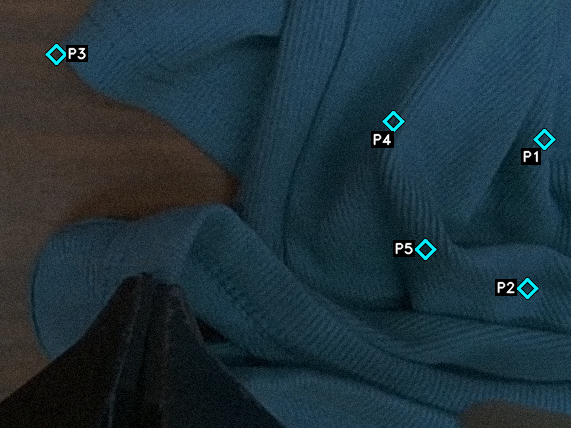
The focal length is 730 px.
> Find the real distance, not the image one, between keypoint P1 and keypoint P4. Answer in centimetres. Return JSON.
{"value_cm": 4.6}
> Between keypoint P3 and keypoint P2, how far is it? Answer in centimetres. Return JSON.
{"value_cm": 13.5}
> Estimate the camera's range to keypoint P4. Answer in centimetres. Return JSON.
{"value_cm": 16.9}
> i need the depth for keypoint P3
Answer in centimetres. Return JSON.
{"value_cm": 18.7}
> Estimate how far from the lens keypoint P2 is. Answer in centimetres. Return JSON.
{"value_cm": 18.6}
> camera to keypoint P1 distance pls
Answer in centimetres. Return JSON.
{"value_cm": 19.1}
